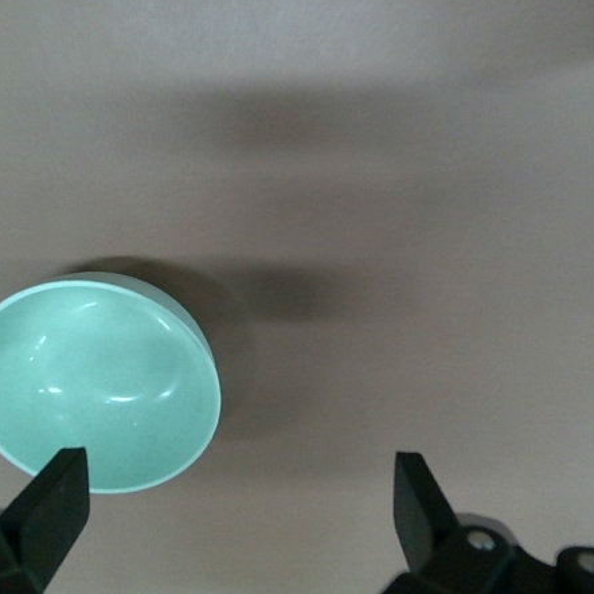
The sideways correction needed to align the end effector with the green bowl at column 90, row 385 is eleven centimetres to the left.
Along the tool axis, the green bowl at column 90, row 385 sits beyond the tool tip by sixteen centimetres.
